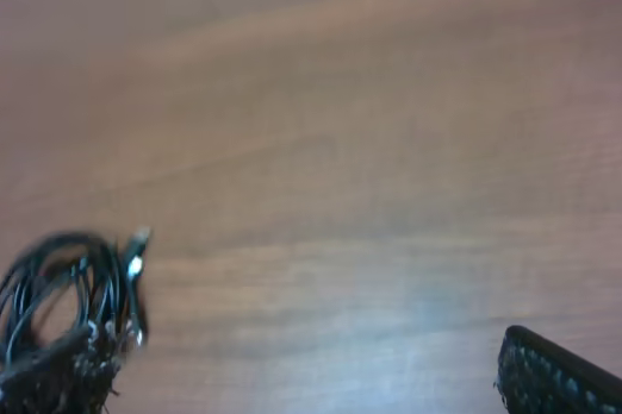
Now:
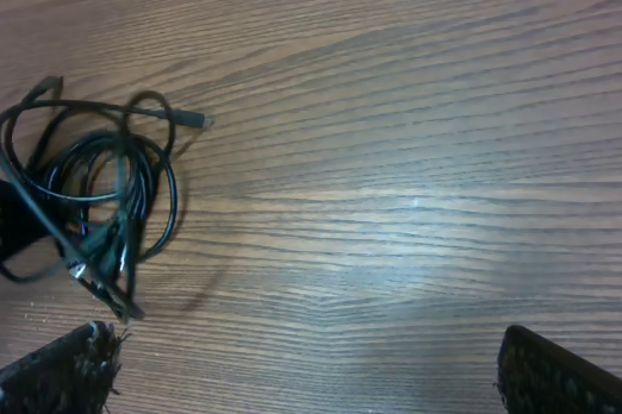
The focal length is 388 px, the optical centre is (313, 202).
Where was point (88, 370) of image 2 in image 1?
on the gripper
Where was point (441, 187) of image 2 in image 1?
[359, 239]
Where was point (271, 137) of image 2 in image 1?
[225, 209]
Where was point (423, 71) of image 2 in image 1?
[344, 160]
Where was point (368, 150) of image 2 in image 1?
[303, 215]
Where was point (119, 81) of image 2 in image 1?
[104, 174]
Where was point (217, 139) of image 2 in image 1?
[181, 213]
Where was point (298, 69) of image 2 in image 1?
[251, 162]
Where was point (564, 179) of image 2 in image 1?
[450, 227]
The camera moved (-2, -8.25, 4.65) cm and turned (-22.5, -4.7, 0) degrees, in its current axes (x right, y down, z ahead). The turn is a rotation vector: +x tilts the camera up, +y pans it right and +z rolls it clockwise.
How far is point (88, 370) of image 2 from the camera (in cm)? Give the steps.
Same point in image 1: it moves with the camera, so can't triangulate
Estimated depth ≈ 7.9 cm
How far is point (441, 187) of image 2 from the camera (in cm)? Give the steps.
Same point in image 1: (359, 239)
Lens distortion: small
Without the rotation = (359, 239) rotated by (22.5, 4.7, 0) degrees = (395, 82)
Disparity in y = 82 − 187 = -105 px
Pixels from centre = 82 − 202 = -120 px
Depth = (focal length × move down − pixels from centre × move ahead) / disparity = (388 × (-8.25) − (-120) × 4.65) / (-105) = (-3201 − (-558)) / (-105) = -2643 / (-105) = 25.2 cm
